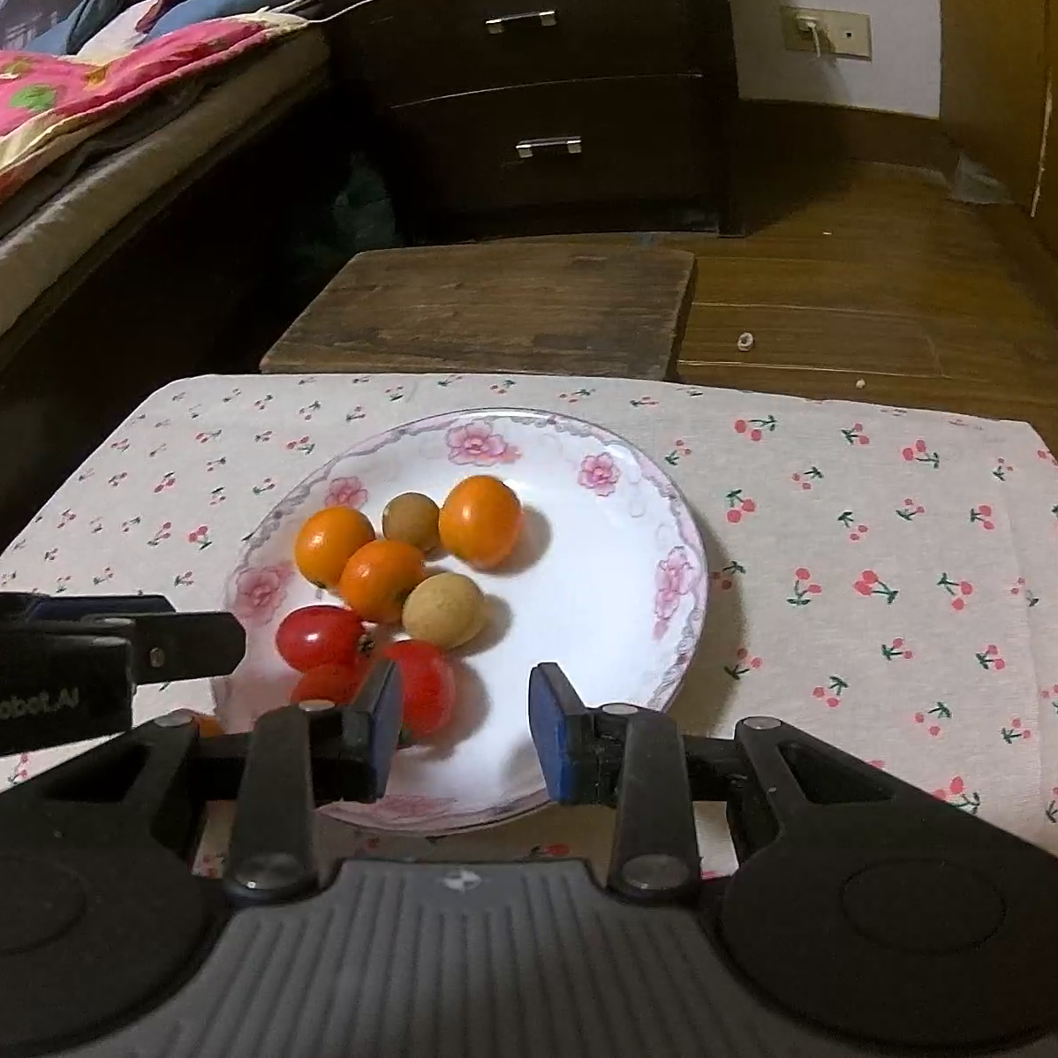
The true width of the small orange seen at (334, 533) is 1.3 inches.
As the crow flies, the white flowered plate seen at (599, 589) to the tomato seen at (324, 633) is 4.1 inches.
